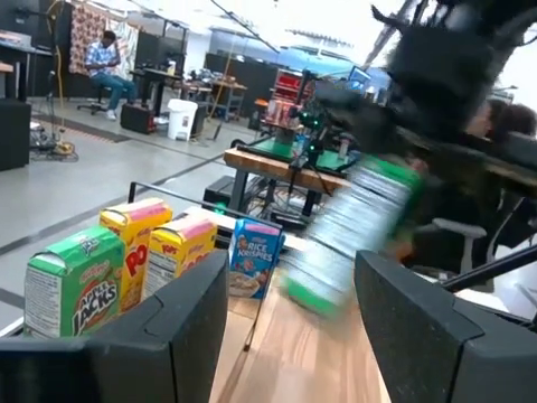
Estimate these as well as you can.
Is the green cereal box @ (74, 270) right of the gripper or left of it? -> left
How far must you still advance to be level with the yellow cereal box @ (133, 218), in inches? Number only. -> 10.3
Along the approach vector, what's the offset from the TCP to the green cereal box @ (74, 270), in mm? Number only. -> 154
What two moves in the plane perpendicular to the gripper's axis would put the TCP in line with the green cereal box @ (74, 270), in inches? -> 6.4 left, then 3.6 down
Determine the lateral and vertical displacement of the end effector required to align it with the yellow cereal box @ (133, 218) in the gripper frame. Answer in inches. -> 5.9 left, then 3.6 down
